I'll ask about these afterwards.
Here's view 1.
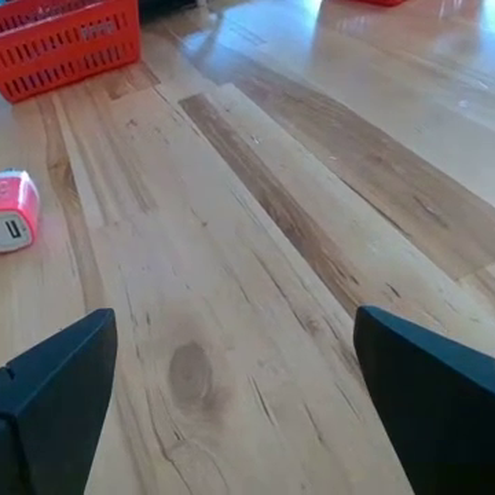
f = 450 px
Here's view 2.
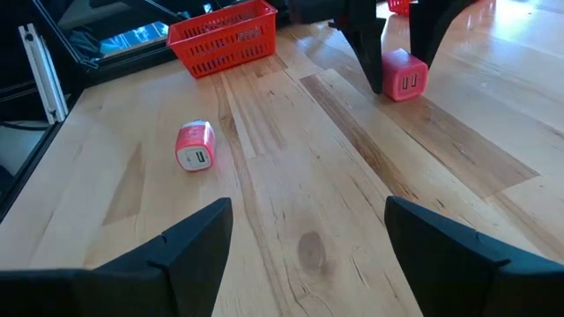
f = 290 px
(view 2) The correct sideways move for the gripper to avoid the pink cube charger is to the right.
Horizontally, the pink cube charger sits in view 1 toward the left.
